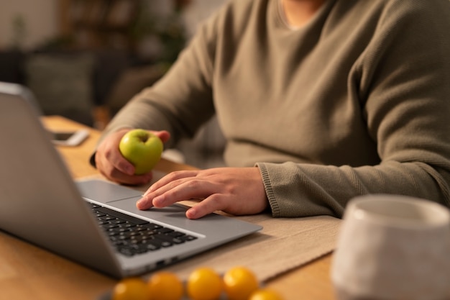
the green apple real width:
0.07 m
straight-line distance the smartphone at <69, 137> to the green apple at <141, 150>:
0.51 m
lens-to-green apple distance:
1.37 m
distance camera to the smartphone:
1.84 m
